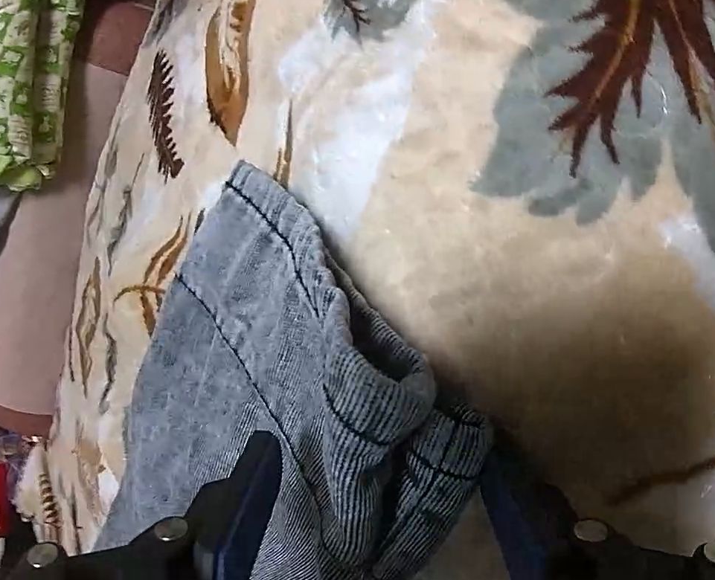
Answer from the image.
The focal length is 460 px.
Depth order question: does the blanket at <626, 241> come after the spot at pixel <470, 112> going away from the camera? True or false? Write absent for anything that's not in the picture.
False
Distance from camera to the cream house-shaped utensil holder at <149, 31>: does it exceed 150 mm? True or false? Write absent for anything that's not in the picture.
absent
I want the one farther from the camera, the spot at pixel <571, 468> or the spot at pixel <399, 43>. Answer in a sentence.
Of the two, the spot at pixel <571, 468> and the spot at pixel <399, 43>, the farther is the spot at pixel <399, 43>.
How far is the leg hems at <308, 346> from where the picture was taken? Answer in a sentence. Write absent for anything that's not in the picture.
By my estimate, the leg hems at <308, 346> are 149 mm from the camera.
